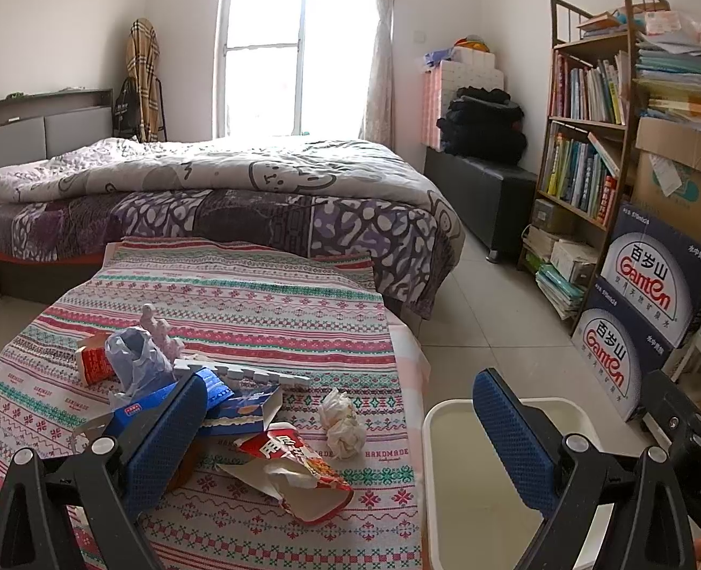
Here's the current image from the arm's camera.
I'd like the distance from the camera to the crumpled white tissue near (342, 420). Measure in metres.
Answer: ~0.284m
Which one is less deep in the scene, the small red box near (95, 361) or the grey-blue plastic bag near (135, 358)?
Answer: the grey-blue plastic bag
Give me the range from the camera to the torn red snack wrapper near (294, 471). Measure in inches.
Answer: ~8.4in
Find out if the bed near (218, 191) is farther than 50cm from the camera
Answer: yep
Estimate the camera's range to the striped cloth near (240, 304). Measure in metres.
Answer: ~0.485m
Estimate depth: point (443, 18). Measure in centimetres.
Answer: ~193.5cm
